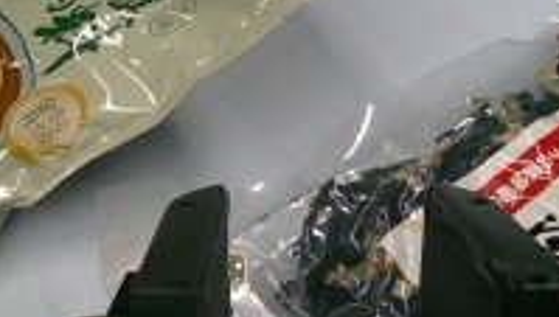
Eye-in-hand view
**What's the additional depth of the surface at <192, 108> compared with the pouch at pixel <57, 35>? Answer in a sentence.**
With the pouch at pixel <57, 35> set to zero depth, the surface at <192, 108> sits at 0.033 meters.

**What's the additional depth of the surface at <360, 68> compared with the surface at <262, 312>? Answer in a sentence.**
With the surface at <262, 312> set to zero depth, the surface at <360, 68> sits at 0.077 meters.

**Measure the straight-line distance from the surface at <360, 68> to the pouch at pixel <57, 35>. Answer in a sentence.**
The segment joining the surface at <360, 68> and the pouch at pixel <57, 35> has a length of 0.116 meters.

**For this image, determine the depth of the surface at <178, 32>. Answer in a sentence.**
From the lens, the surface at <178, 32> is about 0.194 meters away.

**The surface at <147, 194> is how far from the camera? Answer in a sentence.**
The surface at <147, 194> appears at a camera distance of 0.211 meters.

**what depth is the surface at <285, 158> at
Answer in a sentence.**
In camera coordinates, the surface at <285, 158> has a depth of 0.221 meters.

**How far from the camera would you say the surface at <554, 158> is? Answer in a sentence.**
From the lens, the surface at <554, 158> is about 0.199 meters away.

